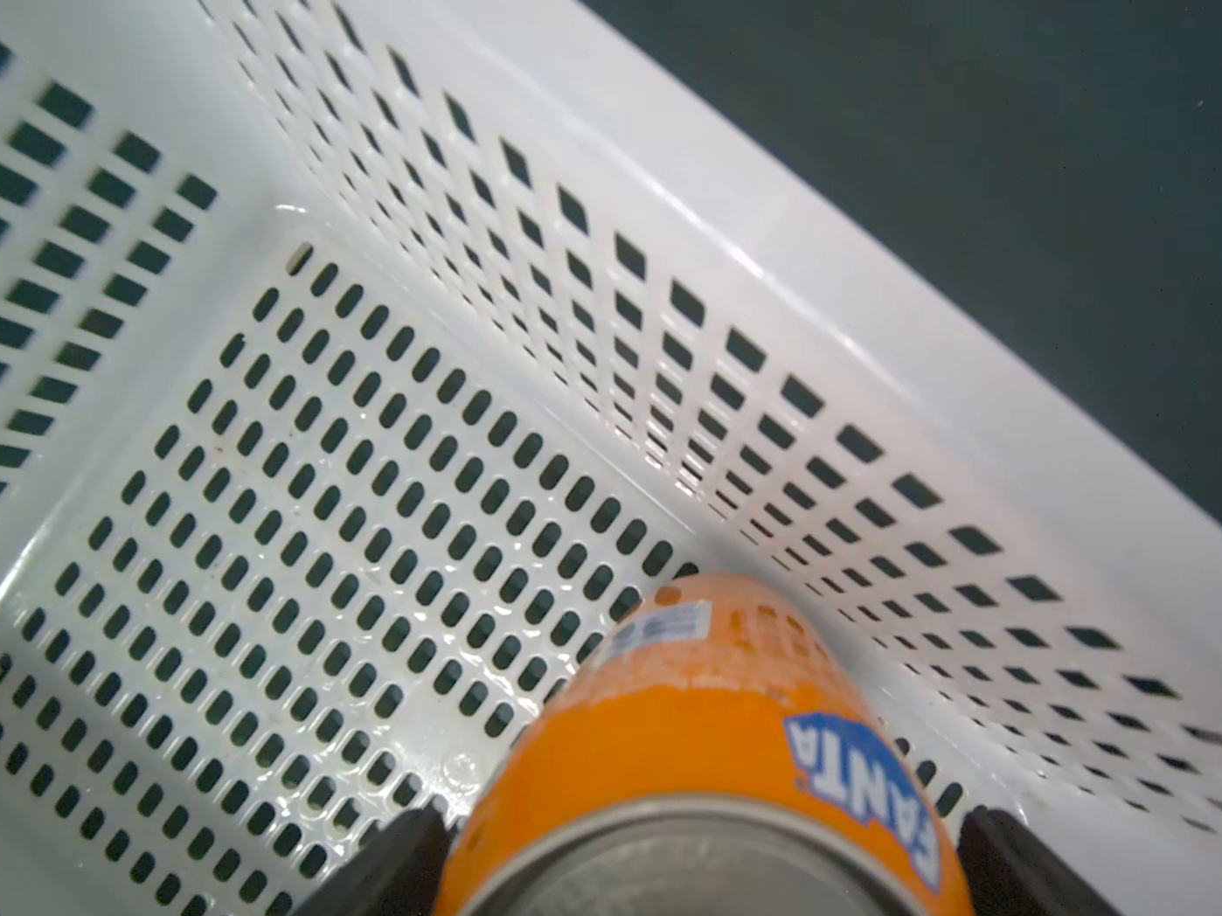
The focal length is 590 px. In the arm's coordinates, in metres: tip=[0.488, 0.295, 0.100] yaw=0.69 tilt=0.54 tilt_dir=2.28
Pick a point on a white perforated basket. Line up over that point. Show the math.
White perforated basket: pixel (833, 299)
Where the gripper would land: (695, 721)
Offset right in the picture ≈ 0.017 m
Offset up in the picture ≈ 0.072 m
Picture right, in the arm's axes = (cos(yaw), sin(yaw)) = (cos(0.69), sin(0.69)) = (0.771, 0.637)
Picture up, in the arm's axes = (-sin(yaw), cos(yaw)) = (-0.637, 0.771)
Move = offset right × picture right + offset up × picture up = 0.017 × (0.771, 0.637) + 0.072 × (-0.637, 0.771) = (-0.033, 0.066) m
Target = tip + move = (0.488, 0.295) + (-0.033, 0.066) = (0.455, 0.361) m
Length of the move = √((-0.033)² + 0.066²) = 0.074 m
Lined up to begin with (within 0.02 m)? 0.074 ≥ 0.02, so no
